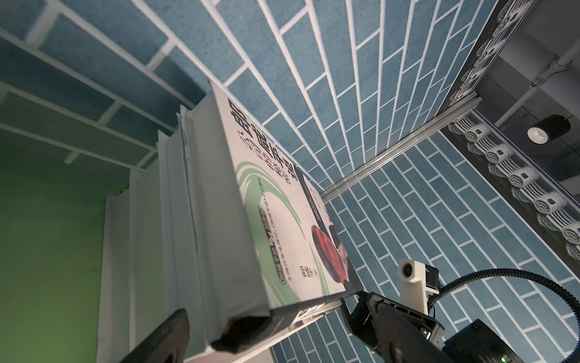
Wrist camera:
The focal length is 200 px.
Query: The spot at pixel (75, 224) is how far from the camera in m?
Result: 0.173
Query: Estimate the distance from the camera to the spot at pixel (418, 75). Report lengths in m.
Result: 0.410
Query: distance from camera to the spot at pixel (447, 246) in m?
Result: 0.602
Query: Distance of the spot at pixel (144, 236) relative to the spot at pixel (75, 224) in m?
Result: 0.074
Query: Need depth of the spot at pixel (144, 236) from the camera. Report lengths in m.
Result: 0.156
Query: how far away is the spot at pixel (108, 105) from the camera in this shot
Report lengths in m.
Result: 0.209
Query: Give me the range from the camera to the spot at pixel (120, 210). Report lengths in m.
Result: 0.191
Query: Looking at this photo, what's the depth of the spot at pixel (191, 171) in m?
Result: 0.147
